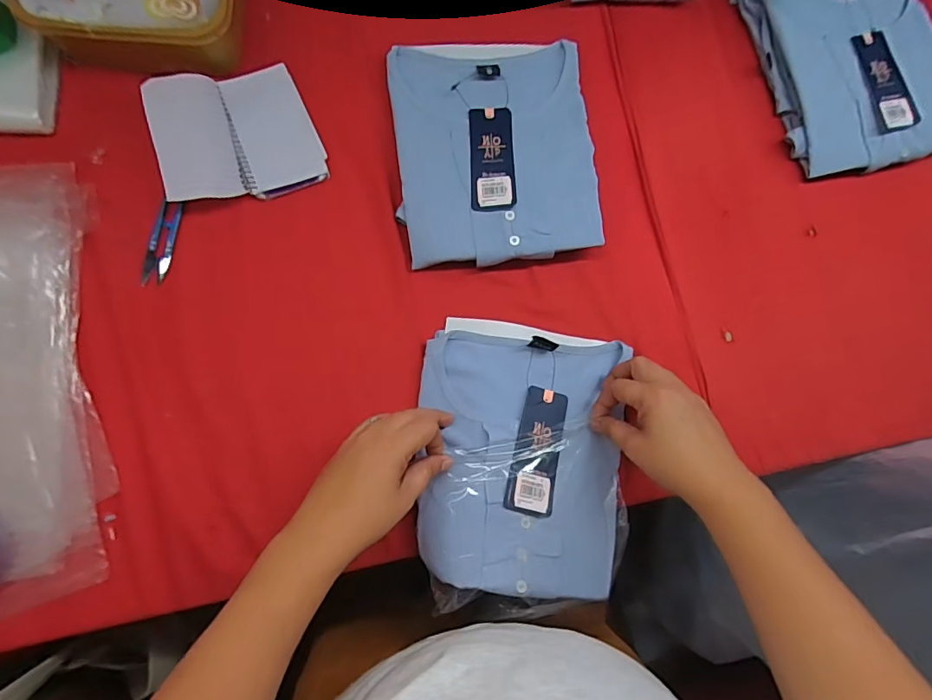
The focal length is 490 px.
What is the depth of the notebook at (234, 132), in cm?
50.9
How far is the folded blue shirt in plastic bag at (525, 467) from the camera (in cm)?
47.8
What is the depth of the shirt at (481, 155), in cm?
53.1
